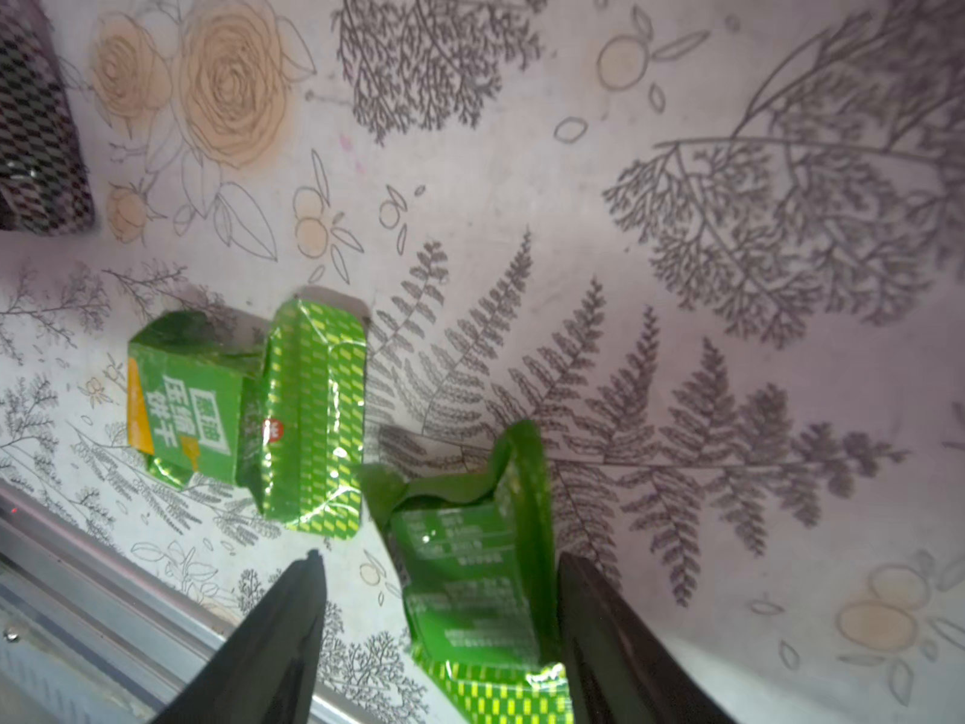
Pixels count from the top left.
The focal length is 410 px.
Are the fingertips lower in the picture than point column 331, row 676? no
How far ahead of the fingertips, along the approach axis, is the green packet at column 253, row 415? approx. 3.3 cm
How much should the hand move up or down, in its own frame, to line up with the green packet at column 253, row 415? up: 2.2 cm
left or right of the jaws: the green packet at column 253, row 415 left
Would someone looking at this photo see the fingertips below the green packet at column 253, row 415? yes
